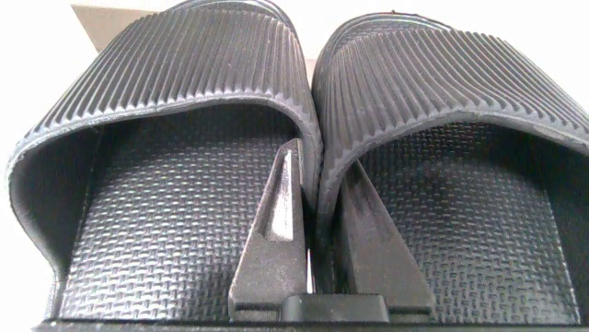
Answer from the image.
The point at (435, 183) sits 12 cm from the camera.
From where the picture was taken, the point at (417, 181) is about 12 cm away.
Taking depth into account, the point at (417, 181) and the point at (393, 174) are 1 cm apart.
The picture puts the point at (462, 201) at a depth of 12 cm.
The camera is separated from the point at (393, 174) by 12 cm.
